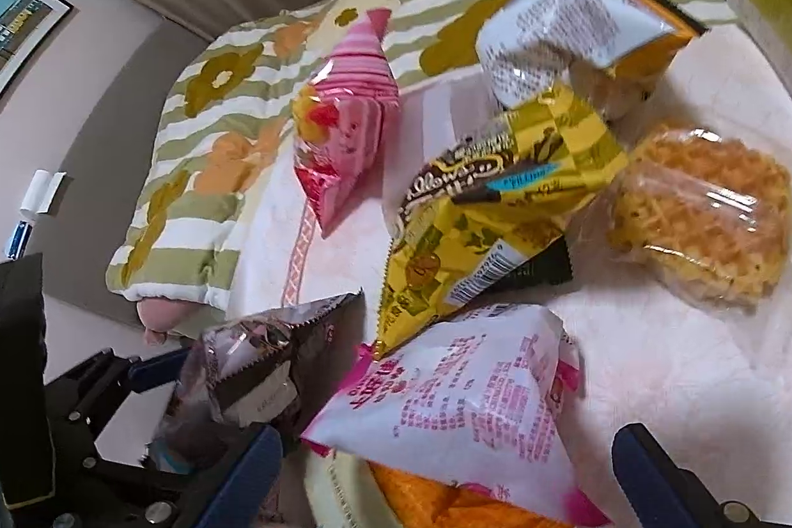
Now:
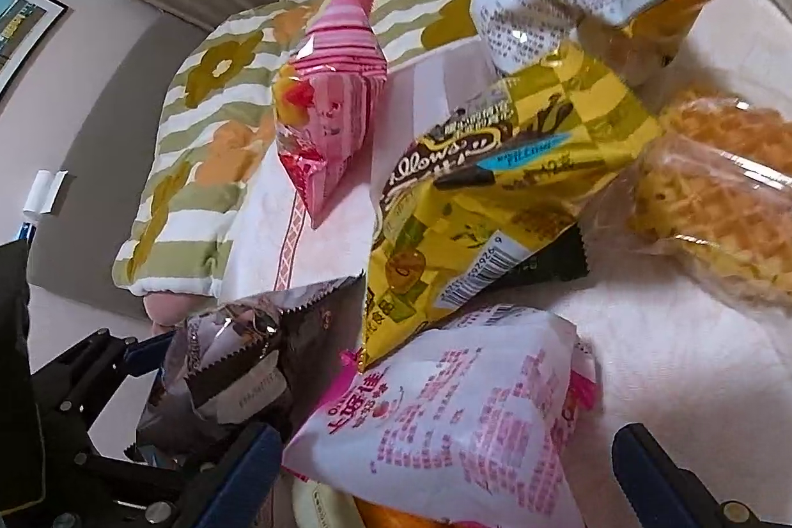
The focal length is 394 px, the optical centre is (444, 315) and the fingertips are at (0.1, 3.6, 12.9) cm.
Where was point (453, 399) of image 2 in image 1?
[465, 372]
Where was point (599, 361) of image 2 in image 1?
[581, 353]
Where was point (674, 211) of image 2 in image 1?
[645, 227]
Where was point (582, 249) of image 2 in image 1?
[567, 258]
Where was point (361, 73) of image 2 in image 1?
[375, 97]
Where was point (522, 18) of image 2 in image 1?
[523, 59]
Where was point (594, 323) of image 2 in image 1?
[578, 321]
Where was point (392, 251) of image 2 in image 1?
[413, 254]
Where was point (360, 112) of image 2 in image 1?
[374, 133]
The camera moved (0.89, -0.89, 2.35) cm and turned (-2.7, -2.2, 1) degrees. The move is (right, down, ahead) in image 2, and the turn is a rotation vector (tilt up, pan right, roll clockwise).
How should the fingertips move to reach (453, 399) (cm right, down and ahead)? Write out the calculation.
In image 1: (465, 372)
Lens distortion: small
Corrected for the turn = (465, 372) rotated by (2.7, 2.2, -1) degrees = (481, 353)
Disparity in y = 353 − 399 = -46 px
Pixels from centre = 353 − 315 = 38 px
Depth = (focal length × move down − pixels from centre × move ahead) / disparity = (394 × (-0.89) − 38 × 2.35) / (-46) = (-350.66 − 89.3) / (-46) = -439.96 / (-46) = 9.6 cm
Right of the camera = (x − centre x) × depth / focal length = (453 − 444) × 9.6 / 394 = 0.2 cm
Down from the camera = (y − centre y) × depth / focal length = (399 − 315) × 9.6 / 394 = 2.0 cm
Offset = (right, down, depth) − fingertips = (0.2, 2.0, 9.6) − (0.1, 3.6, 12.9) = (0.1, -1.6, -3.3) cm
Between the fingers? no
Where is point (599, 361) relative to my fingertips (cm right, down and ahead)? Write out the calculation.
In image 1: (581, 353)
Lens distortion: small
Corrected for the turn = (581, 353) rotated by (2.7, 2.2, -1) degrees = (598, 332)
Disparity in y = 332 − 361 = -29 px
Pixels from centre = 332 − 315 = 17 px
Depth = (focal length × move down − pixels from centre × move ahead) / disparity = (394 × (-0.89) − 17 × 2.35) / (-29) = (-350.66 − 39.95) / (-29) = -390.61 / (-29) = 13.5 cm
Right of the camera ≈ 5.6 cm
Down from the camera ≈ 1.7 cm
Offset = (right, down, depth) − fingertips = (5.6, 1.7, 13.5) − (0.1, 3.6, 12.9) = (5.5, -1.9, 0.6) cm
Between the fingers? no
